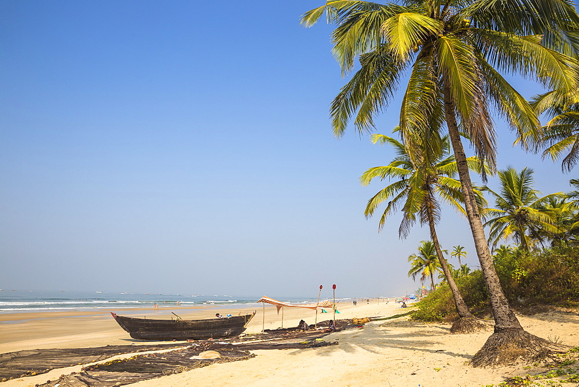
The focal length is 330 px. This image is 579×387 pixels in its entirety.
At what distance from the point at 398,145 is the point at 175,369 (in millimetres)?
13353

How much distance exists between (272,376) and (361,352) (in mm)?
3275

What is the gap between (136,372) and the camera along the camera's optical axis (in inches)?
360

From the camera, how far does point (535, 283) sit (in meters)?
13.1

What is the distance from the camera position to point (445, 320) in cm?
1444

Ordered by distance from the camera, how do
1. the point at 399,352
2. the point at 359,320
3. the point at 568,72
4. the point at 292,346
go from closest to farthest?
the point at 568,72, the point at 399,352, the point at 292,346, the point at 359,320

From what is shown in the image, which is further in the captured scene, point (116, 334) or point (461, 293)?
point (116, 334)

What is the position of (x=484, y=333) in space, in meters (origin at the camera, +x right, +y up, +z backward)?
(6.60, -4.74, -11.26)

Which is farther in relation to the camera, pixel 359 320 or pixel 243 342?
pixel 359 320

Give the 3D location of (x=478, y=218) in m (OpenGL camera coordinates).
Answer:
(4.56, -0.59, -8.04)

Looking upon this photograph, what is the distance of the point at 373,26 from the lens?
9.20m

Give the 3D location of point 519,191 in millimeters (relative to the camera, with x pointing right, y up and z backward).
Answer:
(15678, 138, -22703)

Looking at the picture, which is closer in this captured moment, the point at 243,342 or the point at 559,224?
the point at 243,342

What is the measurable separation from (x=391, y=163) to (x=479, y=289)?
6.77 metres

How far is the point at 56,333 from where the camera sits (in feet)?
77.1

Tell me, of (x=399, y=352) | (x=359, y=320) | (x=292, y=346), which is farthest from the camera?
(x=359, y=320)

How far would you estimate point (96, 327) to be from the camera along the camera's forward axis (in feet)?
91.3

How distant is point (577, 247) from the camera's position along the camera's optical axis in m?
12.9

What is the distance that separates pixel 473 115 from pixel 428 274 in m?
38.6

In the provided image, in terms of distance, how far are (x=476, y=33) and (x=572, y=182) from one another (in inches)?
723

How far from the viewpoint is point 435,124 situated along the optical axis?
34.1ft

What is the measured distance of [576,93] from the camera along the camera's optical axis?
816 cm

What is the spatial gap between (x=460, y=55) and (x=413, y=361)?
747 cm
